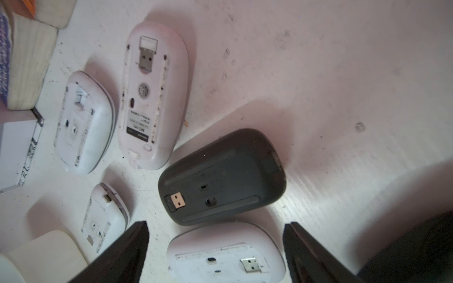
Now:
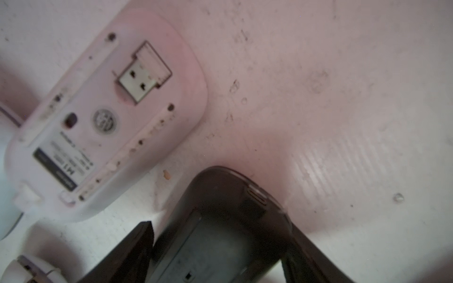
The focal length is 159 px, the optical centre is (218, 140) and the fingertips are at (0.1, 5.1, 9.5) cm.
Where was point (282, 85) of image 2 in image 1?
[258, 46]
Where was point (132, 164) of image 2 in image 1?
[165, 106]
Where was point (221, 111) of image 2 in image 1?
[218, 72]
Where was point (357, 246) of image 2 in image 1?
[331, 174]
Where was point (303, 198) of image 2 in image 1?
[282, 133]
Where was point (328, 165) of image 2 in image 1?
[297, 104]
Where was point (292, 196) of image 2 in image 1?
[273, 132]
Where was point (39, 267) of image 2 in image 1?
[110, 189]
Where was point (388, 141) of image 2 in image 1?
[342, 78]
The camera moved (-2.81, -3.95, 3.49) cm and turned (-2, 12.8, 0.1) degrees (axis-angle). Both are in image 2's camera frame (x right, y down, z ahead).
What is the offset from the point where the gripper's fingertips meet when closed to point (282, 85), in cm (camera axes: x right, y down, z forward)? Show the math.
Same point in image 1: (258, 46)
Lens distortion: small
Without the rotation = (258, 46) rotated by (2, -12.8, -0.1) degrees = (222, 41)
Disparity in x = 222 - 282 = -60 px
Pixels from centre = 222 - 218 = 4 px
Depth = (focal length × move right - pixels from centre × move ahead) / disparity = (159 × (-2.81) - 4 × 3.49) / (-60) = (-446.79 - 13.96) / (-60) = -460.75 / (-60) = 7.7 cm
Right of the camera ≈ 3.1 cm
Down from the camera ≈ -2.5 cm
From the fingertips = (right, down, depth) - fingertips = (3.1, -2.5, 7.7) - (0.1, 5.1, 9.5) = (3.0, -7.6, -1.8) cm
Between the fingers? no
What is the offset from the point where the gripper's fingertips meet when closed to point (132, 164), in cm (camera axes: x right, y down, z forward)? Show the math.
Same point in image 1: (165, 106)
Lens distortion: small
Without the rotation = (165, 106) rotated by (2, -12.8, -0.1) degrees = (121, 96)
Disparity in y = 96 - 164 = -68 px
Pixels from centre = 96 - 140 = -44 px
Depth = (focal length × move down - pixels from centre × move ahead) / disparity = (159 × (-3.95) - (-44) × 3.49) / (-68) = (-628.05 - (-153.56)) / (-68) = -474.49 / (-68) = 7.0 cm
Right of the camera = (x - centre x) × depth / focal length = (132 - 218) × 7.0 / 159 = -3.8 cm
Down from the camera = (y - centre y) × depth / focal length = (164 - 140) × 7.0 / 159 = 1.1 cm
From the fingertips = (right, down, depth) - fingertips = (-3.8, 1.1, 7.0) - (0.1, 5.1, 9.5) = (-3.9, -4.0, -2.5) cm
Between the fingers? no
